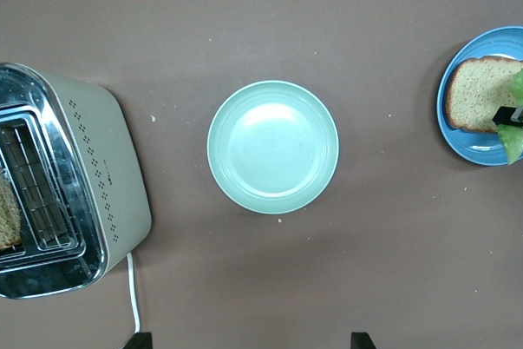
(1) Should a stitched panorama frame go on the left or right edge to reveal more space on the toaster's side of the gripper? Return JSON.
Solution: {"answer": "left"}
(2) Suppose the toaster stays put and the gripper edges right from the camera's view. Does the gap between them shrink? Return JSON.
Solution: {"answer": "no"}
